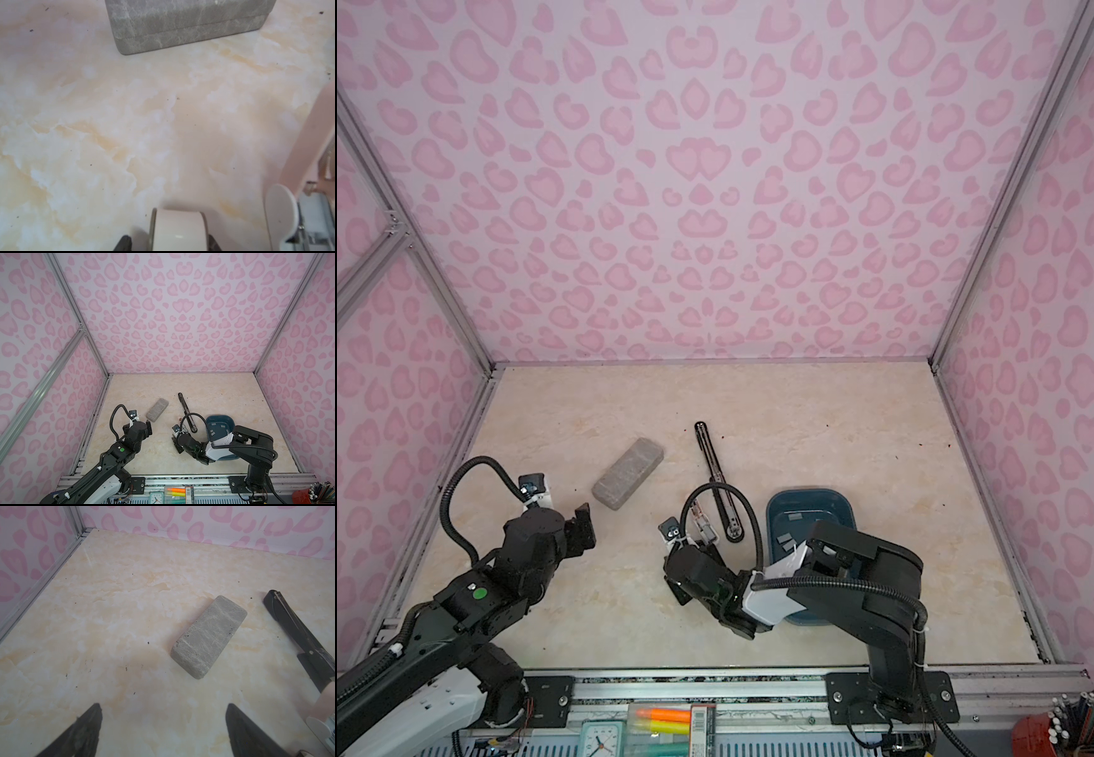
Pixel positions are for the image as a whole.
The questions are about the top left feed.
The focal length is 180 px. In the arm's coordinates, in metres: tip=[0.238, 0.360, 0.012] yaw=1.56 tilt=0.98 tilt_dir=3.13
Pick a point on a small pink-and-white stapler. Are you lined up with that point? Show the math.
Small pink-and-white stapler: at (311, 232)
Going straight down, the gripper lands at: (164, 245)
Error right in the picture ≈ 0.073 m
Error up in the picture ≈ 0.004 m
Picture right, in the arm's axes = (cos(yaw), sin(yaw)) = (cos(1.56), sin(1.56)) = (0.011, 1.000)
Picture up, in the arm's axes = (-sin(yaw), cos(yaw)) = (-1.000, 0.011)
Move = error right × picture right + error up × picture up = 0.073 × (0.011, 1.000) + 0.004 × (-1.000, 0.011) = (-0.003, 0.073) m
New position = tip + move = (0.238, 0.360) + (-0.003, 0.073) = (0.235, 0.433) m
Length of the move = √((-0.003)² + 0.073²) = 0.073 m
Lined up (within 0.02 m)? 0.073 ≥ 0.02, so no
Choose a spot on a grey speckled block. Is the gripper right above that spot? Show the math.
Grey speckled block: at (188, 13)
Going straight down, the gripper lands at: (164, 245)
Error right in the picture ≈ 0.023 m
Error up in the picture ≈ 0.166 m
Picture right, in the arm's axes = (cos(yaw), sin(yaw)) = (cos(1.56), sin(1.56)) = (0.011, 1.000)
Picture up, in the arm's axes = (-sin(yaw), cos(yaw)) = (-1.000, 0.011)
Move = error right × picture right + error up × picture up = 0.023 × (0.011, 1.000) + 0.166 × (-1.000, 0.011) = (-0.166, 0.025) m
New position = tip + move = (0.238, 0.360) + (-0.166, 0.025) = (0.072, 0.385) m
Length of the move = √((-0.166)² + 0.025²) = 0.168 m
Lined up (within 0.02 m)? 0.168 ≥ 0.02, so no
